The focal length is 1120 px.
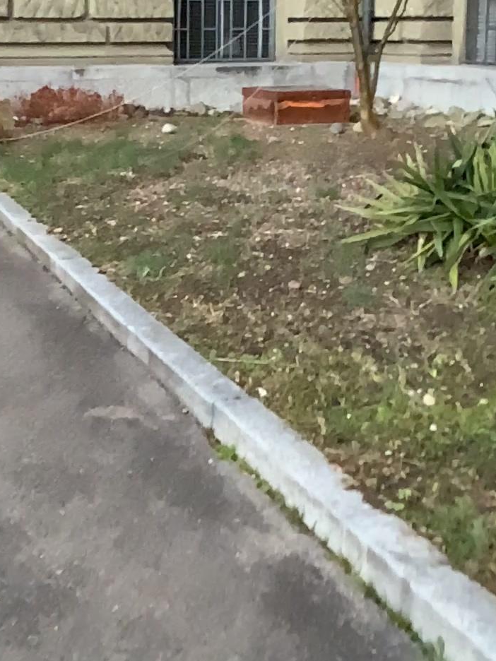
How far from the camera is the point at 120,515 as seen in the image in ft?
10.8

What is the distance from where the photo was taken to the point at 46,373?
4.42 metres

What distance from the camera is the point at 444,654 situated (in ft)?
8.39

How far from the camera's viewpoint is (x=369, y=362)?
14.1ft

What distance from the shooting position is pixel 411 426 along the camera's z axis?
370cm

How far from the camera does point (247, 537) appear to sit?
3184 millimetres

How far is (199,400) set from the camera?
12.9ft

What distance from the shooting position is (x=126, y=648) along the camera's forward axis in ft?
8.69

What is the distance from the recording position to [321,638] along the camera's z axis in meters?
2.72
